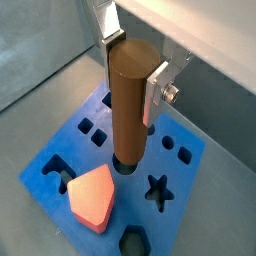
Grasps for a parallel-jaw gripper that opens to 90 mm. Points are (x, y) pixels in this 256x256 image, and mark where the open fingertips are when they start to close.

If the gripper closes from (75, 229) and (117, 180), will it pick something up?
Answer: Yes

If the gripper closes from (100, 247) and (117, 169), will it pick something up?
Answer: Yes

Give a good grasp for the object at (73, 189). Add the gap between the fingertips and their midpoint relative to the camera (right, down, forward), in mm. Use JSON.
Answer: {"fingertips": [[66, 222], [121, 191]], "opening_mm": 76, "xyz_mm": [-39, 78, 207]}

